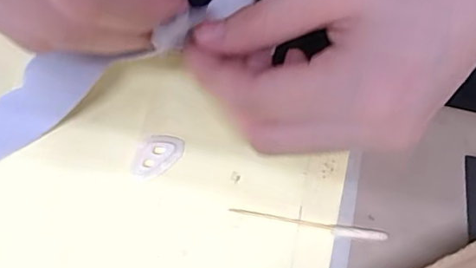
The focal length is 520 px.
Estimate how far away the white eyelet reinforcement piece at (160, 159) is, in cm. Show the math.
Opposite edges: (135, 176), (175, 136)
Physical size ~ 2.5 cm
Size in the image = sqrt((175 - 135)**2 + (176 - 136)**2) = 57 px
Distance = focal length * physical size / size in the image = 520 * 2.5 / 57 = 22.8 cm
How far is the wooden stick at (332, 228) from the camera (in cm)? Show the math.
Opposite edges: (229, 211), (388, 235)
Physical size ~ 7.0 cm
Size in the image = sqrt((388 - 229)**2 + (235 - 211)**2) = 161 px
Distance = focal length * physical size / size in the image = 520 * 7.0 / 161 = 22.6 cm
